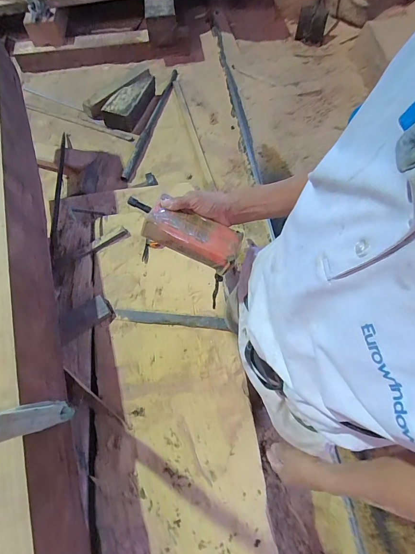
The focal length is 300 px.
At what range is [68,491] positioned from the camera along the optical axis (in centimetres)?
82.9

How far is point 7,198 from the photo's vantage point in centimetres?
96.0

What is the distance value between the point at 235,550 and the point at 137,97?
2.219m

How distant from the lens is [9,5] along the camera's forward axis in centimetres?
172.7

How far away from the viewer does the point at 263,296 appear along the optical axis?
45.5 cm

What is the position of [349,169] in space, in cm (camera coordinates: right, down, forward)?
(12.6, -9.7, 27.2)

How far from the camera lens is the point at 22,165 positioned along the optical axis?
3.670 feet

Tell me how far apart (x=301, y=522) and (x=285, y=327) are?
1.216 meters

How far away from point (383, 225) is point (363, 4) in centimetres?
262.0

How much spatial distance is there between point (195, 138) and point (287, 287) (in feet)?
5.920

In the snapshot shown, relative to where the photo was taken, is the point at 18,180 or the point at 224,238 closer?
the point at 224,238

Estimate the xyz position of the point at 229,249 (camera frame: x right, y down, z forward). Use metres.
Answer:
(0.036, -0.051, 0.524)

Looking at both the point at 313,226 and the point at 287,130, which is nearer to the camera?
the point at 313,226

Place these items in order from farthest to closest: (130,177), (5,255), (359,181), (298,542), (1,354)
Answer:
(130,177) > (298,542) > (5,255) > (1,354) > (359,181)

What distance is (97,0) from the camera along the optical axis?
1.925 meters

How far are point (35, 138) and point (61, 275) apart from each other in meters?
1.206

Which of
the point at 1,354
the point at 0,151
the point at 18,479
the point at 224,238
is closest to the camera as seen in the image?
the point at 224,238

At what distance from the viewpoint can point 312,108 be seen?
199.1 centimetres

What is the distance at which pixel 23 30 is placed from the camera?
1989 mm

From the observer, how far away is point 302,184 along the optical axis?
0.510 metres

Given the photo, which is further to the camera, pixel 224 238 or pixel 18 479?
pixel 18 479

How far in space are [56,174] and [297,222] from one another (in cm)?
181.4

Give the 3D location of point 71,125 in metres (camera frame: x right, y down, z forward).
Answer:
(-0.918, -1.023, 1.910)
